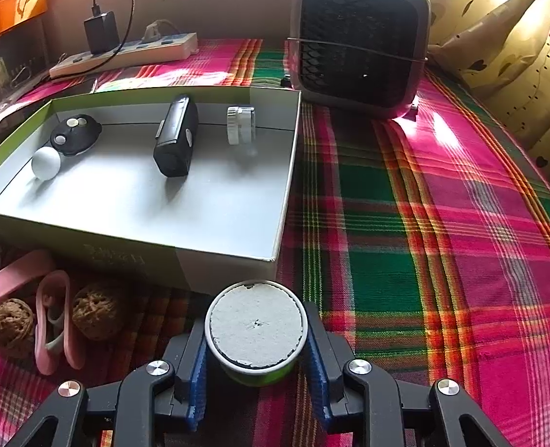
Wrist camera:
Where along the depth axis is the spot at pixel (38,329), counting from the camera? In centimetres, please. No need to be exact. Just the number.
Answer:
10
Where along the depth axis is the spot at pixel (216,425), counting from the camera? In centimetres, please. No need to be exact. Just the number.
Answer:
10
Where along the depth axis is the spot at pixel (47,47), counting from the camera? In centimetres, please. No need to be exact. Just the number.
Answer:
43
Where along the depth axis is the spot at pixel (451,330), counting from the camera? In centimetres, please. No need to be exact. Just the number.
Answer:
12
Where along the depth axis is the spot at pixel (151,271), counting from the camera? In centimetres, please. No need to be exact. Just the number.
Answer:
12
